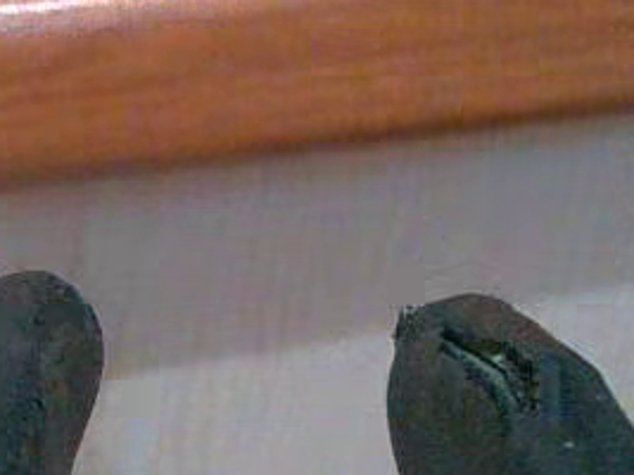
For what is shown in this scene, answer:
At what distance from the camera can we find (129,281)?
18.3cm

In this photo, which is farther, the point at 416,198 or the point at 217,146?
the point at 416,198

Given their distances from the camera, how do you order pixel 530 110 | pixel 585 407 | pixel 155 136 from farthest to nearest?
1. pixel 530 110
2. pixel 155 136
3. pixel 585 407

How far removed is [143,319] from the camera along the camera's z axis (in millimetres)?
192

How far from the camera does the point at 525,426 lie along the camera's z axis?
3.02 inches

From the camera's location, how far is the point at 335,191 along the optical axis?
7.28 inches

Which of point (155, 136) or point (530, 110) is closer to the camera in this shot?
point (155, 136)

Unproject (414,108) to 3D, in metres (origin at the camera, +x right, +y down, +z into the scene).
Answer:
(0.015, -0.021, 0.162)

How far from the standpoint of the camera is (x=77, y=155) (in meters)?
0.14

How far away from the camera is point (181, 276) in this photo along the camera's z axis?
0.19 m

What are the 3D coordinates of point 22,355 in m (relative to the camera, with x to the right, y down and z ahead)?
(-0.025, 0.010, 0.079)

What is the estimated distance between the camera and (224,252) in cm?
18.7

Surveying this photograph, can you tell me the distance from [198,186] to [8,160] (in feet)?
0.13

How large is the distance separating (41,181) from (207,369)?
77 millimetres

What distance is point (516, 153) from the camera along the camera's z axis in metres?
0.19

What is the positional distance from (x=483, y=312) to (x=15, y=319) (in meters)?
0.04

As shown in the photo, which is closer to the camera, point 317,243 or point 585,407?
point 585,407

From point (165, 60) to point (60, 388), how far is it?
74 millimetres

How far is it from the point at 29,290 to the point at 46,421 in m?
0.02

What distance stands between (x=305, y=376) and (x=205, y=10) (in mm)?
105

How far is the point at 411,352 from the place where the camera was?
9.9cm

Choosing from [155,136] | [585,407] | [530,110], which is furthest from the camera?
[530,110]

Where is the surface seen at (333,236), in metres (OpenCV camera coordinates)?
(0.003, 0.000, 0.194)
